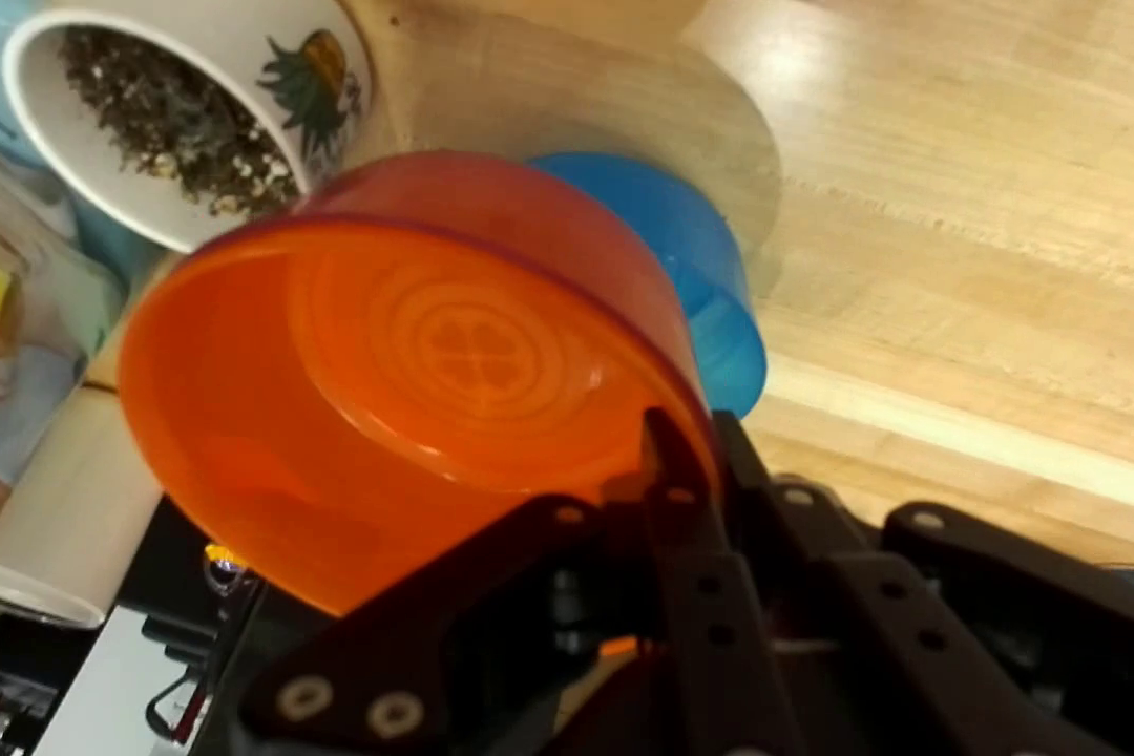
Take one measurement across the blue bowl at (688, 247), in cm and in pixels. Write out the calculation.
Actual span ≈ 8.5 cm
Opposite edges: (599, 153), (765, 378)
Span in the image = √((765 − 599)² + (378 − 153)²) = 280 px
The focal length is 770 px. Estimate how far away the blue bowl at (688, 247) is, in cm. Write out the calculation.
Distance from the camera = focal length × actual span ÷ span in the image = 770 × 8.5 ÷ 280 = 23.4 cm
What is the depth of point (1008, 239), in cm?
23.1
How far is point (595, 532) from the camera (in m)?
0.115
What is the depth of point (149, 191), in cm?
24.0
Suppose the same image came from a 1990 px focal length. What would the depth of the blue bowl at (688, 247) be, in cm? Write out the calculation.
Distance from the camera = focal length × actual span ÷ span in the image = 1990 × 8.5 ÷ 280 = 60.4 cm
